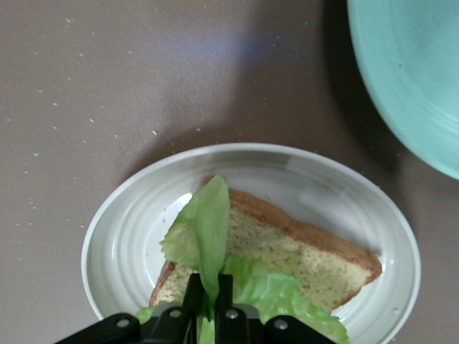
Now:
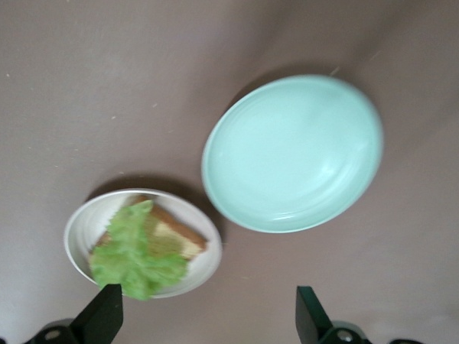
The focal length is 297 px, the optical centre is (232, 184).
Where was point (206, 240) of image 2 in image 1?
[375, 250]
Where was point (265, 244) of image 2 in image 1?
out of view
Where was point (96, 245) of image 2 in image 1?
[152, 297]
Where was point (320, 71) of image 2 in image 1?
out of view
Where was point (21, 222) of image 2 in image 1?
[32, 276]
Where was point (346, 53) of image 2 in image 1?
out of view
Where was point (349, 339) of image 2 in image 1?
on the gripper
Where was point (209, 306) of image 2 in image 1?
out of view
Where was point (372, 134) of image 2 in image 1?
out of view
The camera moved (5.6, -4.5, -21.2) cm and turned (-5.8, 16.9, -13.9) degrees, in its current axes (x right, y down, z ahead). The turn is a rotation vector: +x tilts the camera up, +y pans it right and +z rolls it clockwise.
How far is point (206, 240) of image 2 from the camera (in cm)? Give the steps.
Same point in image 1: (375, 250)
Lens distortion: small
Without the rotation = (375, 250) rotated by (5.8, -16.9, 13.9) degrees = (263, 234)
Disparity in x = 263 - 206 = 57 px
Pixels from centre = 263 - 232 = 31 px
Depth = (focal length * move right - pixels from centre * move ahead) / disparity = (297 * 5.6 - 31 * (-21.2)) / 57 = (1663.2 - (-657.2)) / 57 = 2320.4 / 57 = 40.7 cm
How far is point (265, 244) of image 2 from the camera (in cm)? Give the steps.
Same point in image 1: out of view, so can't triangulate
Estimated depth: about 43.5 cm
